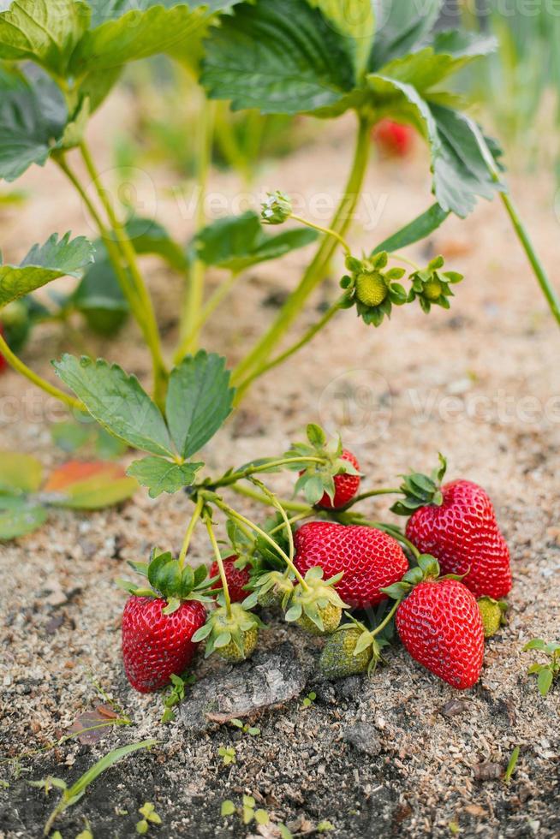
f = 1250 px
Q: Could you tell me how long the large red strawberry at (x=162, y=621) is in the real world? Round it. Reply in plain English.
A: Best guess, 4 cm.
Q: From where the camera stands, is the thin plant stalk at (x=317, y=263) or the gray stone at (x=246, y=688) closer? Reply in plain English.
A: The gray stone is nearer.
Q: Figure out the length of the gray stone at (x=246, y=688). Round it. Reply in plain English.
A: 4 cm, roughly.
